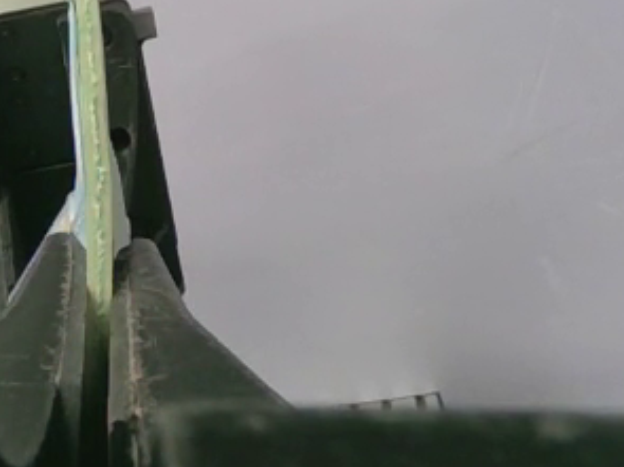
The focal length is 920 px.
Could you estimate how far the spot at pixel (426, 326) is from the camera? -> 829 millimeters
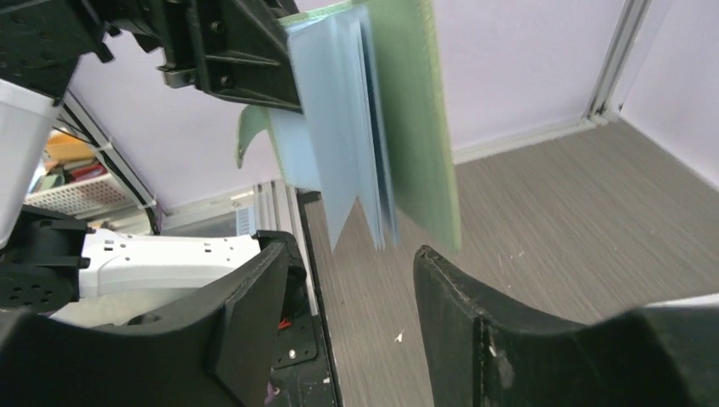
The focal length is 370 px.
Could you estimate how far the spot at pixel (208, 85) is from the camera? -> 215 millimeters
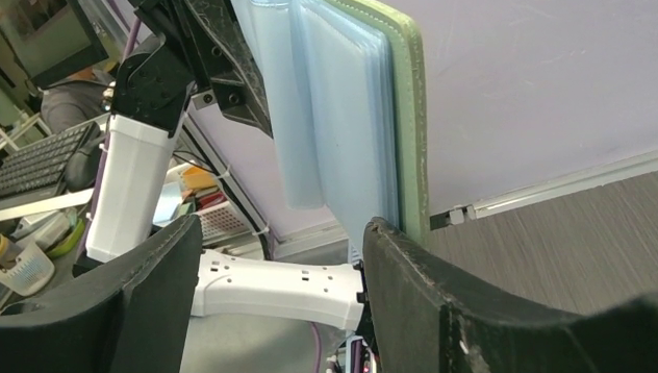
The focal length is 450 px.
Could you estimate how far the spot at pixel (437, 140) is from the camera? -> 768 millimeters
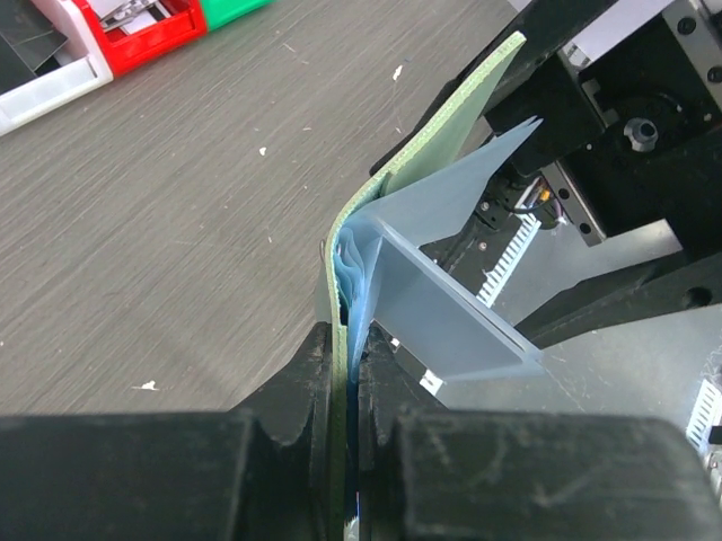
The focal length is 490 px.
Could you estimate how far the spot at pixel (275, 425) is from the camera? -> 72 millimeters
